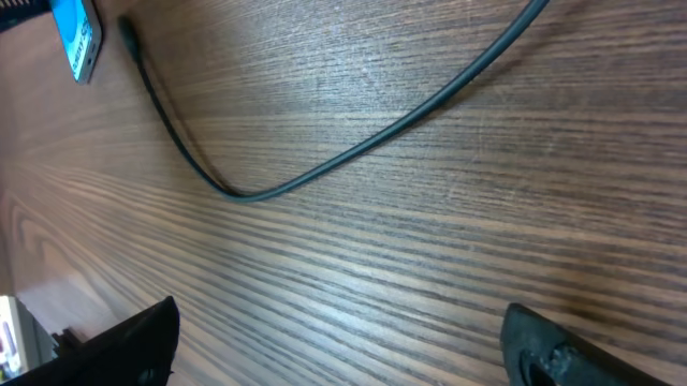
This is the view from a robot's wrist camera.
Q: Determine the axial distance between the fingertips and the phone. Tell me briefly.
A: The phone is 22.7 centimetres ahead.
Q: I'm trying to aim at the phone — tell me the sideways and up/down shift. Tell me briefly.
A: The move is 20.8 centimetres left and 7.6 centimetres up.
